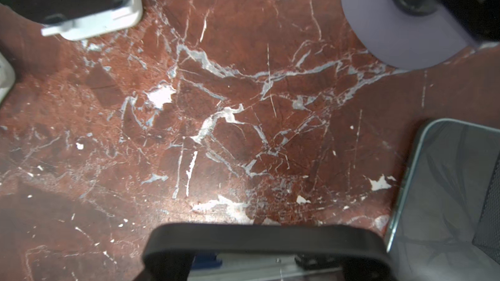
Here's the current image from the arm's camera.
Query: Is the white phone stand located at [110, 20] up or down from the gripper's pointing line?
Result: Shift up.
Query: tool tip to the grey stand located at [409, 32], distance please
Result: approx 13.7 centimeters
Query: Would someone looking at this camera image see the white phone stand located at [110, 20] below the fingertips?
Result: No.
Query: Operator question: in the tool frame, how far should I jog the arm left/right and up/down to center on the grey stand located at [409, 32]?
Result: Move 8.5 centimeters right and 8.0 centimeters up.
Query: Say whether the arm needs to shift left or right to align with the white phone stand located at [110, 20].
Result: The white phone stand located at [110, 20]? left.
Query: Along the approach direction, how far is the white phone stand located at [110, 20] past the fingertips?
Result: Around 9.3 centimeters to go.
